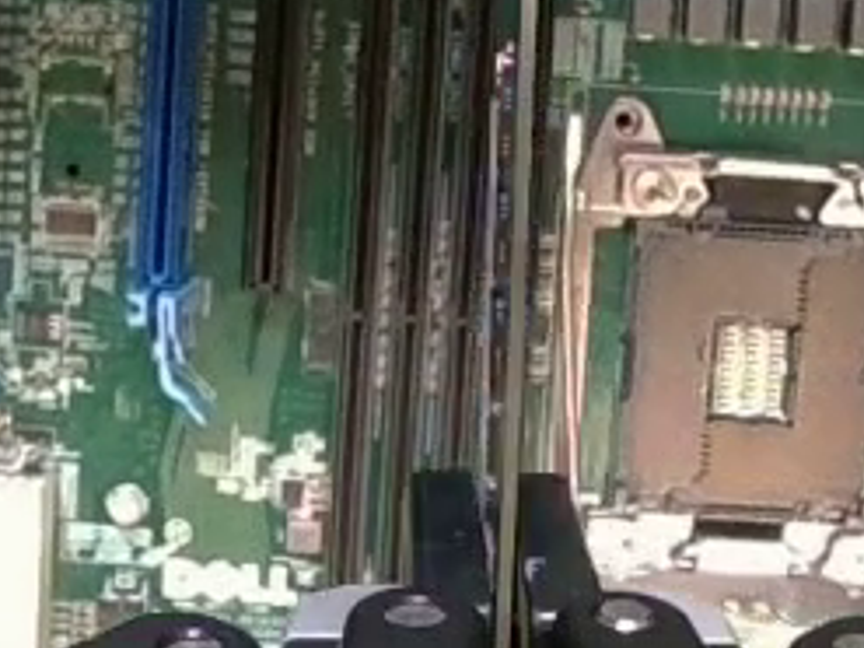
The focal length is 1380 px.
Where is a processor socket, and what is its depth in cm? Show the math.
Location: (767, 355)
Endpoints: (735, 565), (770, 157)
Apparent size = √((770 - 735)² + (565 - 157)²) = 409 px
True size ≈ 8.0 cm
Distance from the camera = focal length × true size / apparent size = 1380 × 8.0 / 409 = 27.0 cm
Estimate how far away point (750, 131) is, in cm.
26.7
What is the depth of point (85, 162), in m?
0.270
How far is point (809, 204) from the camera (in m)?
0.266
